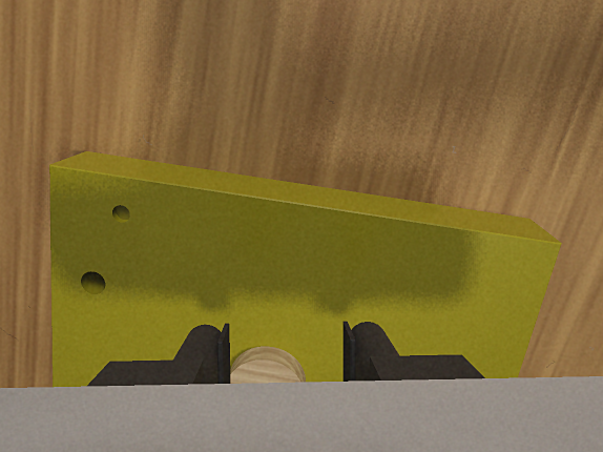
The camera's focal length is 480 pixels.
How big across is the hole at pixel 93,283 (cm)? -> 1 centimeter
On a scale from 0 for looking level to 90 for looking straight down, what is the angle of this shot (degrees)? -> 71°
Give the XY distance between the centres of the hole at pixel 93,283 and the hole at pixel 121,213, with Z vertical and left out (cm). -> 3 centimeters
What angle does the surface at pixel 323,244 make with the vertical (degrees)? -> 90°
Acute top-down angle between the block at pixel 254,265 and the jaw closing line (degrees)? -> 8°
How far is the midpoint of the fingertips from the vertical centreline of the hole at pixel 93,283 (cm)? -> 8 centimeters
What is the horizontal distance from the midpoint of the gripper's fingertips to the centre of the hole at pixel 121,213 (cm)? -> 7 centimeters
